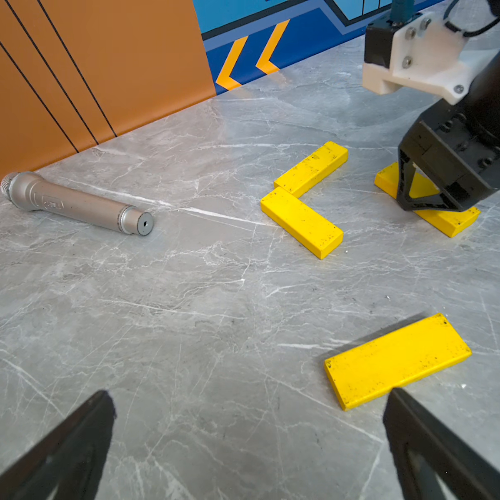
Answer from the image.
The in-plane displacement between the gripper axis and the bright yellow rectangular block at <330, 157> amounts to 9.1 cm right and 2.7 cm up.
In the pointing direction, the distance still to close between the jaws and the skewed yellow block at <452, 223> is 16.3 cm.
The bright yellow rectangular block at <330, 157> lies ahead of the gripper tips, along the gripper axis, by 26.7 cm.
Moving straight along its axis, the tool tip reaches the level of the grey metal cylinder after 28.6 cm.
The lateral offset of the grey metal cylinder from the gripper fingertips is 28.5 cm left.
